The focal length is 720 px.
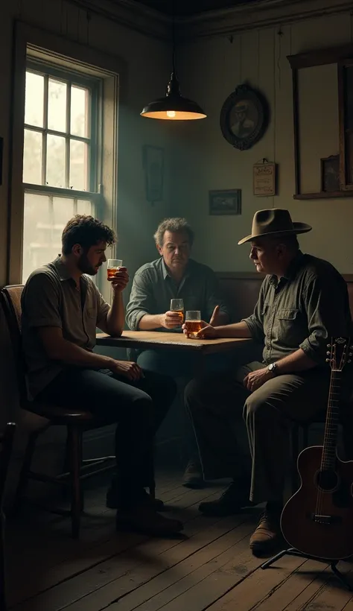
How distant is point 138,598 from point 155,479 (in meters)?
1.61

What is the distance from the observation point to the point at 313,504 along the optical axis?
290 centimetres

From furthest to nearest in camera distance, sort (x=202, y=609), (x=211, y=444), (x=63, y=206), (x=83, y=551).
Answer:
(x=63, y=206), (x=211, y=444), (x=83, y=551), (x=202, y=609)

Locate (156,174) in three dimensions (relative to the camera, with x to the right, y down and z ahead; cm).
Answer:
(-15, -93, 512)

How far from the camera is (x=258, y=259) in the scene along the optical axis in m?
3.64

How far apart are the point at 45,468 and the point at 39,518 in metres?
0.60

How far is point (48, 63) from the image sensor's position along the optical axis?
14.1ft

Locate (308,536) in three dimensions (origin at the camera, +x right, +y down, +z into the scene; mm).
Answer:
(531, 928, 2887)

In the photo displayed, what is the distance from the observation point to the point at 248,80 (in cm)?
496

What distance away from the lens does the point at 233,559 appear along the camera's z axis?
9.99 feet

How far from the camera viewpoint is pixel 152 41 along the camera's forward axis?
5.08m

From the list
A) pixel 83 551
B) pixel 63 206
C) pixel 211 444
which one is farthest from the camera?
pixel 63 206

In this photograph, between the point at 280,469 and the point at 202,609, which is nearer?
the point at 202,609

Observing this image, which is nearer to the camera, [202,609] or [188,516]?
[202,609]

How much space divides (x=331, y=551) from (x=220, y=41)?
3.62m

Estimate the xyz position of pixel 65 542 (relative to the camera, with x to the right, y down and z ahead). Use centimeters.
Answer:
(-49, 106, 321)

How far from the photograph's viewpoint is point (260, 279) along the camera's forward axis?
4.75 m

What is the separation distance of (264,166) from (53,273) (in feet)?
6.58

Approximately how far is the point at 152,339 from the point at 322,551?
1.38m

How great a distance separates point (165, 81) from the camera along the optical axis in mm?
5230

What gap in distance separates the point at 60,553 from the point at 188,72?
11.7ft

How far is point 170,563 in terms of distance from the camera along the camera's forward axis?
2.98 m
